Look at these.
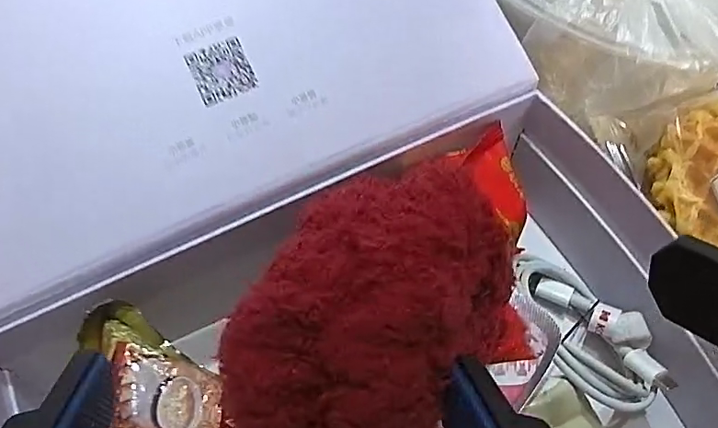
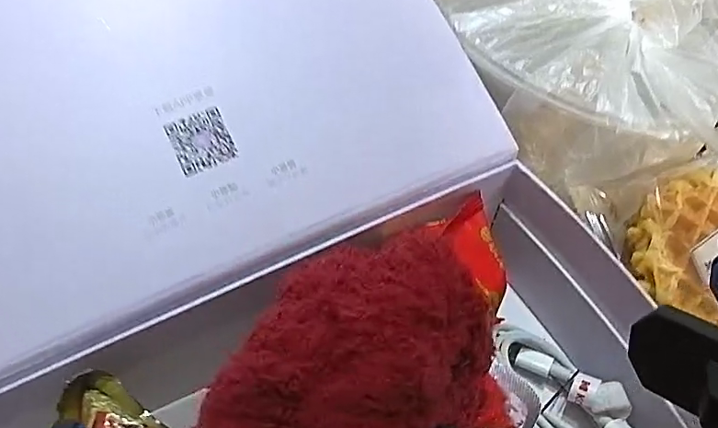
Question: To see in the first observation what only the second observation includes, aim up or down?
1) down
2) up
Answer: 2) up

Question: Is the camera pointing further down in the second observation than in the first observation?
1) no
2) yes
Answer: 1) no

